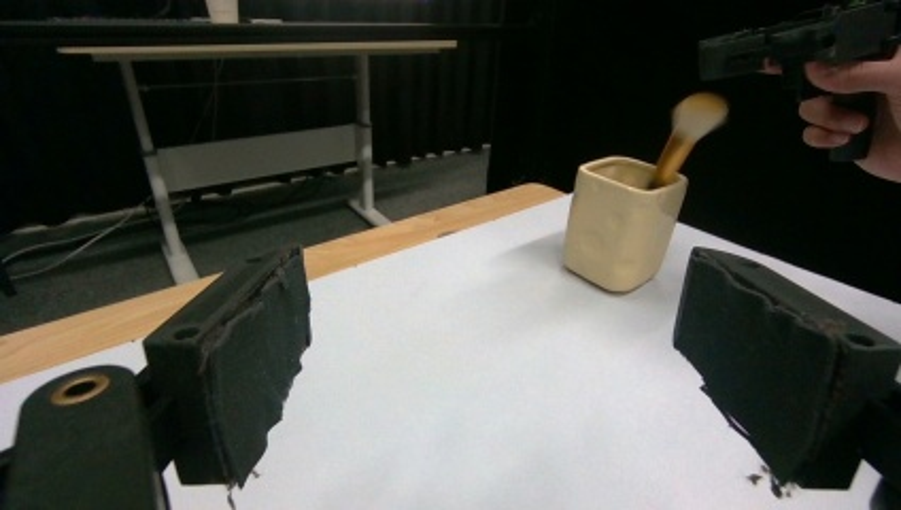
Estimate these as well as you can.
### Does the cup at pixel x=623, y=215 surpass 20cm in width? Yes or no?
No

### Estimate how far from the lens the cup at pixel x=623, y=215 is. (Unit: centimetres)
The camera is 41.4cm from the cup at pixel x=623, y=215.

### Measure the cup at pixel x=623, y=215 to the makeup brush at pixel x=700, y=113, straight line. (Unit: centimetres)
approx 10.3cm

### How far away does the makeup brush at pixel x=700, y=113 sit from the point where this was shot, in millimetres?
I'd say 383mm.

